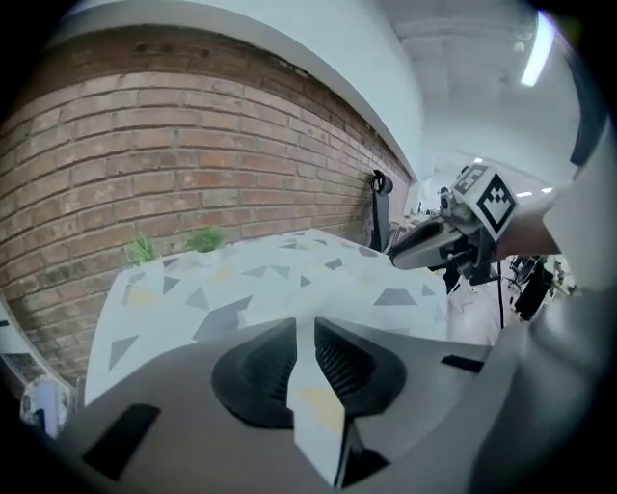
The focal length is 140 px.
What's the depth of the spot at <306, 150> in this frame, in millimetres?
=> about 538 millimetres
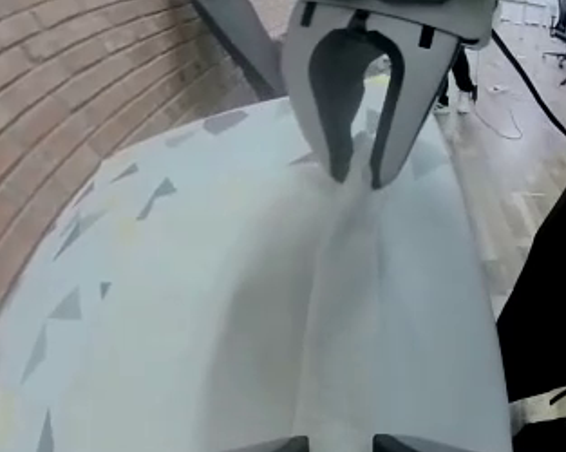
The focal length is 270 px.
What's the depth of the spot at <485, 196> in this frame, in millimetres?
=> about 1223 millimetres
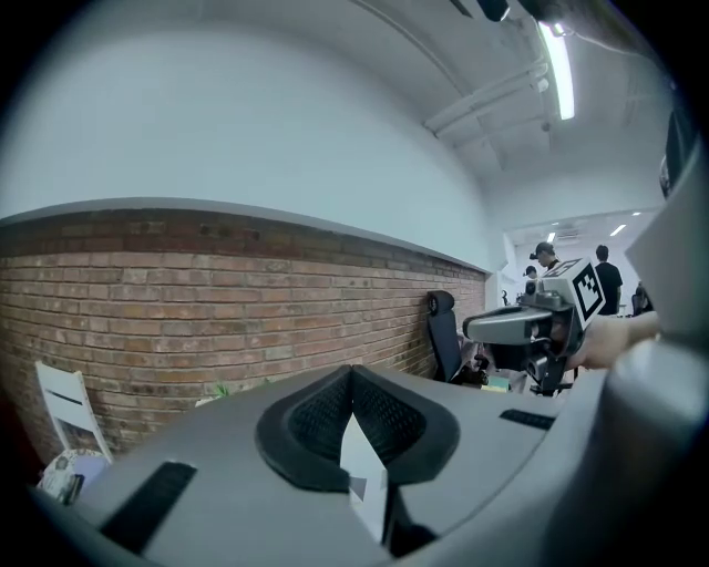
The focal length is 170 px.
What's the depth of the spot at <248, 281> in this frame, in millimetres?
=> about 560 millimetres
